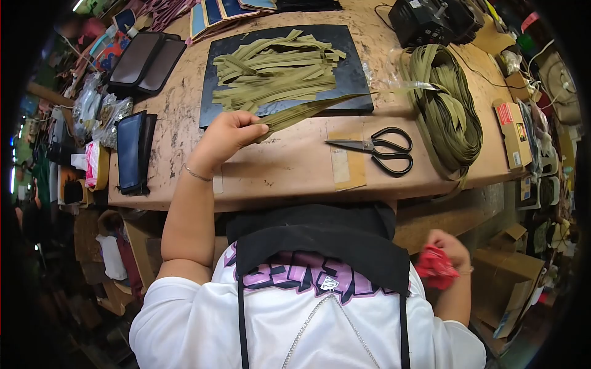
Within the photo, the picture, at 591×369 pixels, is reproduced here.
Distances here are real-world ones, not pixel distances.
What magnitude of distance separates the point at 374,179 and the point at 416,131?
7.04 inches

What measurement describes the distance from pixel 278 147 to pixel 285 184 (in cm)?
8.1

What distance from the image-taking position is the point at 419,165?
39.6cm

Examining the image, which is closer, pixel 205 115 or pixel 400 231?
pixel 205 115

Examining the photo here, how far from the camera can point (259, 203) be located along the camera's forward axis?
41.4 cm

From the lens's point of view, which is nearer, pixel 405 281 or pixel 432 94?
pixel 405 281

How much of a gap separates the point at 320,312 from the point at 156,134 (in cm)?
56.6

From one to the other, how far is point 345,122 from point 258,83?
0.216 metres

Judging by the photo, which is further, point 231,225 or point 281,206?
point 231,225

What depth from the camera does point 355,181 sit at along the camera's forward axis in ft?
1.306

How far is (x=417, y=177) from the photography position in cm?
39.9

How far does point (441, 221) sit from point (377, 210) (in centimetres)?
42.0

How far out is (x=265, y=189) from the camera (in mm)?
400

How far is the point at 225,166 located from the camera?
0.403 m

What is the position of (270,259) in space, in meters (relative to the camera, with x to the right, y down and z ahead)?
(-0.039, 0.098, 0.223)

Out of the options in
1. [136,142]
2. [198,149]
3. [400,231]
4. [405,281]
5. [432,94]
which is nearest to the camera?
[405,281]

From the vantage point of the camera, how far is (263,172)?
40.2 centimetres

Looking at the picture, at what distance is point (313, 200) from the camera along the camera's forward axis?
0.417 metres

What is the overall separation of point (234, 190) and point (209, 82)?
0.936 ft

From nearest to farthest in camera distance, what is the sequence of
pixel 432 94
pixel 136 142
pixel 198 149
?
pixel 198 149, pixel 432 94, pixel 136 142

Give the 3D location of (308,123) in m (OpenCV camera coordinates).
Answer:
(0.018, -0.129, 0.405)

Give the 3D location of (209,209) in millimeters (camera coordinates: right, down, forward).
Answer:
(-154, 47, 292)

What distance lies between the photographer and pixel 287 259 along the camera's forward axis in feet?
0.735
